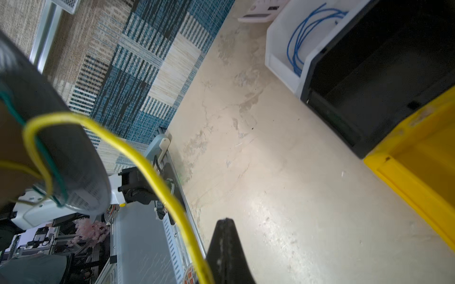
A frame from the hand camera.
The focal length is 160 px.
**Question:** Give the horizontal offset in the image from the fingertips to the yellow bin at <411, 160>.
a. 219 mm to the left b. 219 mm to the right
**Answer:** b.

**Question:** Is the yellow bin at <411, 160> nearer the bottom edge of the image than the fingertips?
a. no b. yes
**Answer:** a.

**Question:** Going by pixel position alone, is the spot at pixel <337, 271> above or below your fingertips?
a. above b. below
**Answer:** b.

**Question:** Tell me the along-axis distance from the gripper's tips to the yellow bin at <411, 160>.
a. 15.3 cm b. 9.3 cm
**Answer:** b.

